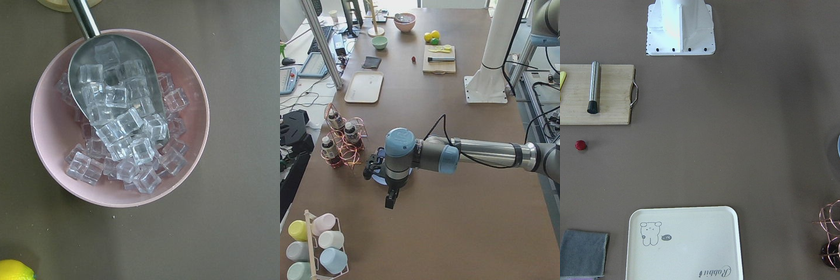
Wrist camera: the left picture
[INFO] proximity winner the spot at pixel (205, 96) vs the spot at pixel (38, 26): the spot at pixel (205, 96)
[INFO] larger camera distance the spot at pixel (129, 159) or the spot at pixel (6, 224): the spot at pixel (6, 224)
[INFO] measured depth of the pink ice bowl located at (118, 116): 30.9 cm
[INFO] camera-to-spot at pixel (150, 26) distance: 40.5 cm
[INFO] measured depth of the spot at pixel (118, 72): 31.2 cm
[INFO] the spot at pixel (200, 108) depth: 31.9 cm
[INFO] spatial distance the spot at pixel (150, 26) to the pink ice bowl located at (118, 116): 17.8 cm
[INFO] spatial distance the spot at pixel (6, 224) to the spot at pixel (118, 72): 27.7 cm
